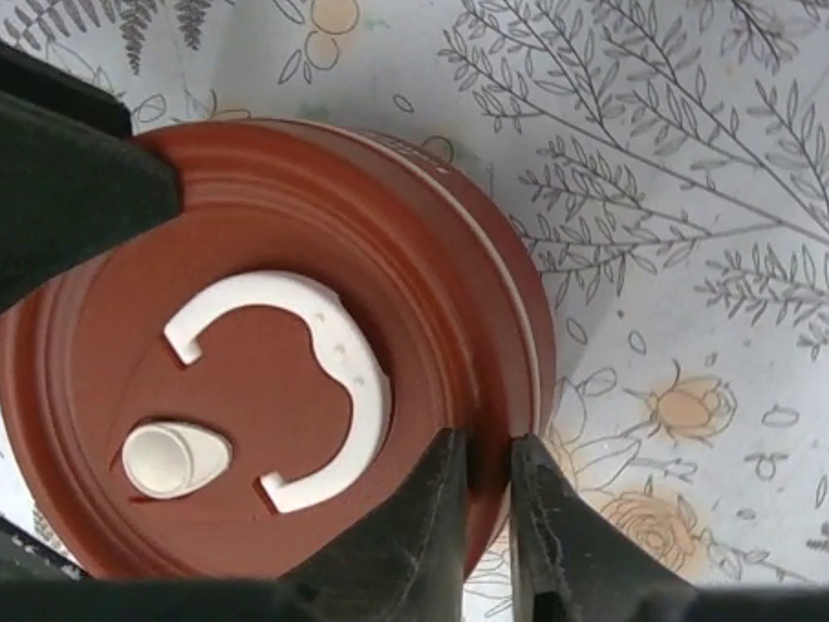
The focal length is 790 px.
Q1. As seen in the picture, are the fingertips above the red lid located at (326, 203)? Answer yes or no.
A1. No.

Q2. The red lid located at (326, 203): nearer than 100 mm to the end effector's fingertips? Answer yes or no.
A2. Yes.

